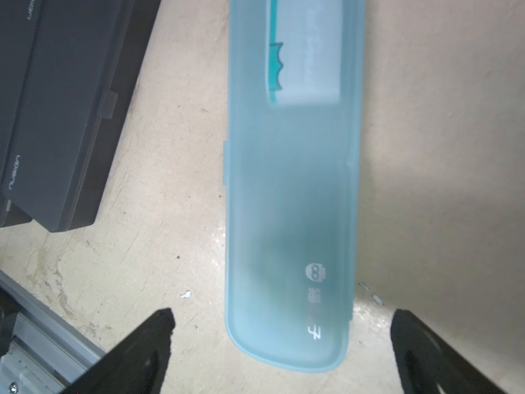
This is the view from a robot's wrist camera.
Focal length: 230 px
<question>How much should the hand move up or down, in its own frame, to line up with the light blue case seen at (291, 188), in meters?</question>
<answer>Move 0.032 meters up.</answer>
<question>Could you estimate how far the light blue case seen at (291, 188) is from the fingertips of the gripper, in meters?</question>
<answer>0.064 meters away.</answer>
